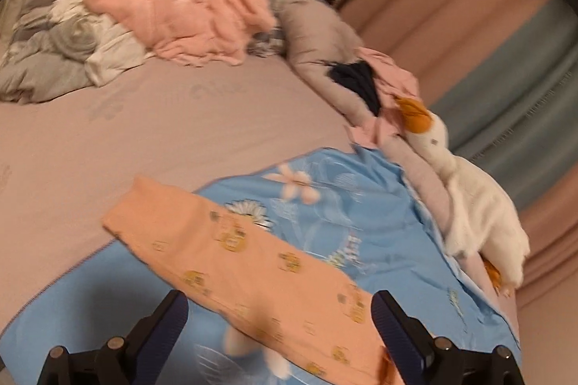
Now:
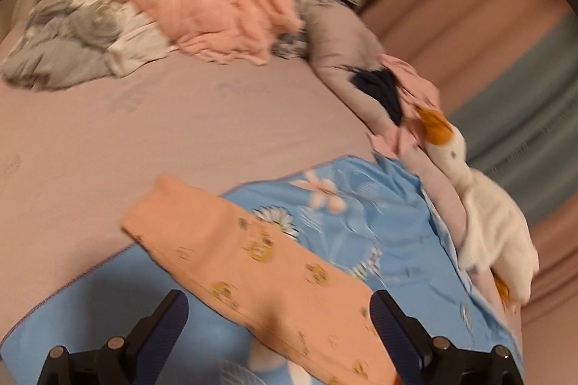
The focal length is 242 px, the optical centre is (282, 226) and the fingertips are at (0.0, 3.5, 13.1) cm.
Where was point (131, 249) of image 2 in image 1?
[112, 244]
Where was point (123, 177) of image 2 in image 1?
[104, 180]
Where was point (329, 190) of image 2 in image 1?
[302, 182]
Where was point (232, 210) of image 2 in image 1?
[204, 205]
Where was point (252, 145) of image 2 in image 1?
[225, 143]
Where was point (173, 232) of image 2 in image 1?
[149, 228]
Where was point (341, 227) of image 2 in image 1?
[316, 216]
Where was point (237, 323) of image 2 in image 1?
[210, 310]
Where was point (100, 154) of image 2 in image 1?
[82, 160]
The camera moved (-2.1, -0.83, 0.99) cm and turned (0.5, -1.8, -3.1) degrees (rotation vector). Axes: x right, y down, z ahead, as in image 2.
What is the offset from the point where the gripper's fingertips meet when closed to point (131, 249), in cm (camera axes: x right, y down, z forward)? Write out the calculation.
In image 1: (112, 244)
Lens distortion: too large to triangulate
Depth by eye ~ 15.8 cm
Right of the camera ~ -11.5 cm
Down from the camera ~ 1.7 cm
From the fingertips = (right, down, depth) - fingertips = (-11.5, 1.7, 15.8) - (0.0, 3.5, 13.1) = (-11.5, -1.8, 2.7) cm
If I closed now, would that point be between the fingertips? no
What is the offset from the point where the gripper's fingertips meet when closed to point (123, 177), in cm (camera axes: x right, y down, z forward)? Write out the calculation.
In image 1: (104, 180)
Lens distortion: too large to triangulate
Depth by eye ~ 18.0 cm
Right of the camera ~ -14.2 cm
Down from the camera ~ -4.4 cm
From the fingertips = (right, down, depth) - fingertips = (-14.2, -4.4, 18.0) - (0.0, 3.5, 13.1) = (-14.2, -7.9, 4.9) cm
If I closed now, would that point be between the fingertips? no
